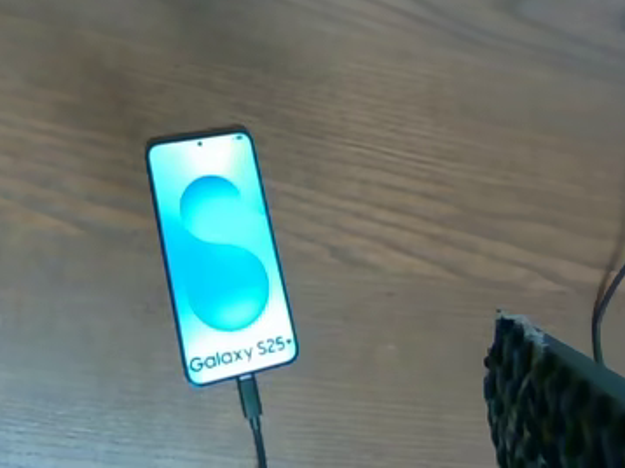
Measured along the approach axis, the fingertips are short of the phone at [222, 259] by 23.5 cm.
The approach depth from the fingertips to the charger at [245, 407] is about 18.0 cm.
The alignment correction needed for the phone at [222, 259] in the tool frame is 0.8 cm left and 15.5 cm down.
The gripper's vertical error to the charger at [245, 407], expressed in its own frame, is 23.0 cm down.
